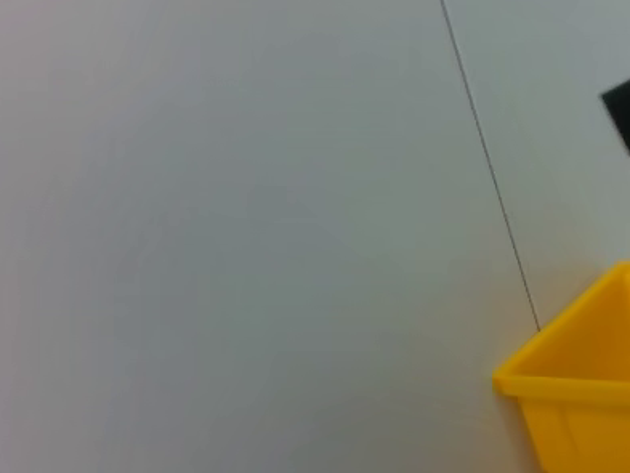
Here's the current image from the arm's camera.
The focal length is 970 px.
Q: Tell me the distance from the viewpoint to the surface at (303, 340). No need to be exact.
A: roughly 39 cm
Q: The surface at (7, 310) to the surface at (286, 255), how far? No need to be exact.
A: roughly 12 cm
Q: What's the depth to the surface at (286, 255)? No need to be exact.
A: roughly 39 cm
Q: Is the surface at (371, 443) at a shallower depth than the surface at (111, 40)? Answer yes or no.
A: no
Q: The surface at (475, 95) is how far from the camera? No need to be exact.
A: roughly 48 cm
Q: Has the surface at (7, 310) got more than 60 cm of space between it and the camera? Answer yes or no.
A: no
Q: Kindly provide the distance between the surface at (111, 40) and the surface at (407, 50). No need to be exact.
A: roughly 16 cm
